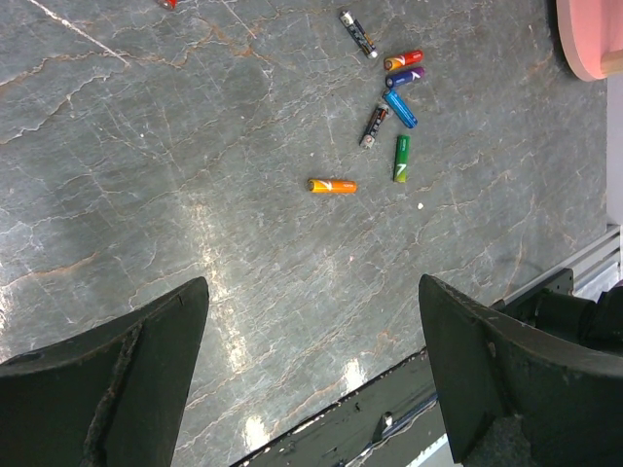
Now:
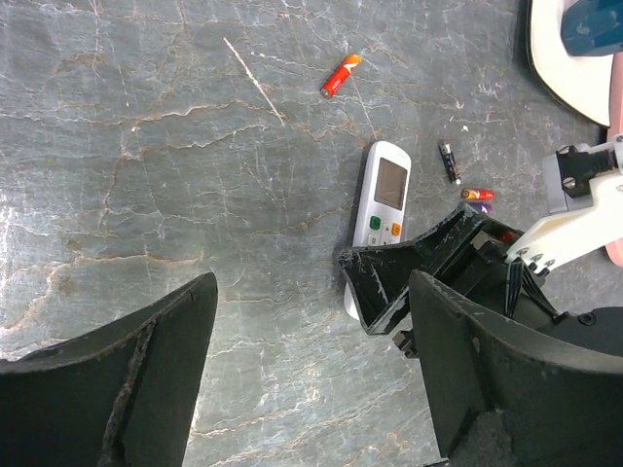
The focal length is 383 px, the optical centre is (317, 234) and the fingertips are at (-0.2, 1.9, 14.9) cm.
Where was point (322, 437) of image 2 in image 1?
[309, 363]
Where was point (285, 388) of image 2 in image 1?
[252, 337]
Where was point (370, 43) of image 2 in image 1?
out of view
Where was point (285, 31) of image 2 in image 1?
out of view
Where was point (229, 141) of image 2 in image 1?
[67, 111]
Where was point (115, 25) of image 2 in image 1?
out of view
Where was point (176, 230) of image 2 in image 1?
[54, 234]
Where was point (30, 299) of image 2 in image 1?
out of view
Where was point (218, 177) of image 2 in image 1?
[75, 158]
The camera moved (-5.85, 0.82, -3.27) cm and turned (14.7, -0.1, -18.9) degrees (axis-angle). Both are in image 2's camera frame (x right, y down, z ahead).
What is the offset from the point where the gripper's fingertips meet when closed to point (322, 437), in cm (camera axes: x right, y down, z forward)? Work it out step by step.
Same point in image 1: (309, 363)
Lens distortion: small
With the camera's turn undone = (309, 363) rotated by (-14.7, 0.1, 18.9) degrees = (244, 472)
Disparity in x = 244 - 322 = -78 px
Pixels from centre = 244 - 317 = -73 px
Depth = (focal length * move right - pixels from centre * move ahead) / disparity = (383 * (-5.85) - (-73) * (-3.27)) / (-78) = (-2240.55 - 238.71) / (-78) = -2479.26 / (-78) = 31.8 cm
Right of the camera = (x - centre x) * depth / focal length = (322 - 317) * 31.8 / 383 = 0.4 cm
Down from the camera = (y - centre y) * depth / focal length = (437 - 234) * 31.8 / 383 = 16.9 cm
From the fingertips = (right, down, depth) - fingertips = (0.4, 16.9, 31.8) - (-0.2, 1.9, 14.9) = (0.6, 15.0, 16.9) cm
Between the fingers? no
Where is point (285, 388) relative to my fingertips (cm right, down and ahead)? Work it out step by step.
Same point in image 1: (252, 337)
Lens distortion: small
With the camera's turn undone = (252, 337) rotated by (-14.7, 0.1, 18.9) degrees = (196, 420)
Disparity in x = 196 - 285 = -89 px
Pixels from centre = 196 - 317 = -121 px
Depth = (focal length * move right - pixels from centre * move ahead) / disparity = (383 * (-5.85) - (-121) * (-3.27)) / (-89) = (-2240.55 - 395.67) / (-89) = -2636.22 / (-89) = 29.6 cm
Right of the camera: about -2.5 cm
Down from the camera: about 12.1 cm
From the fingertips = (right, down, depth) - fingertips = (-2.5, 12.1, 29.6) - (-0.2, 1.9, 14.9) = (-2.3, 10.2, 14.7) cm
Between the fingers? no
